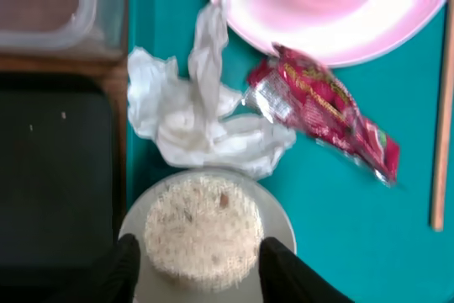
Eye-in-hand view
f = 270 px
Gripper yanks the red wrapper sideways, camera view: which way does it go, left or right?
Left
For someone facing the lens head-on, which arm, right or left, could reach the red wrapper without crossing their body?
Left
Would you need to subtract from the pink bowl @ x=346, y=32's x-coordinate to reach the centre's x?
Yes
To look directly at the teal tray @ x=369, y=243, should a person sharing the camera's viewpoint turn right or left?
Right
